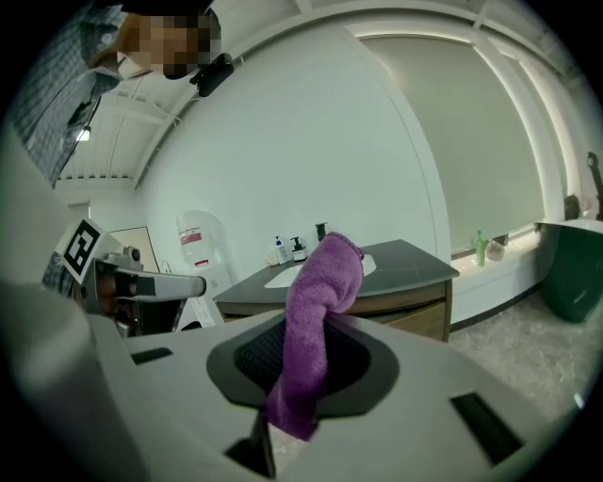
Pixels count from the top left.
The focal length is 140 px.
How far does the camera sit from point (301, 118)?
29.0 inches

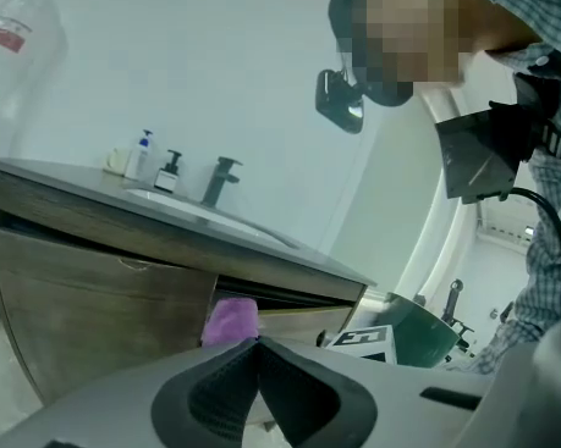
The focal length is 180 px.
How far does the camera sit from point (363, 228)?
54.1 inches

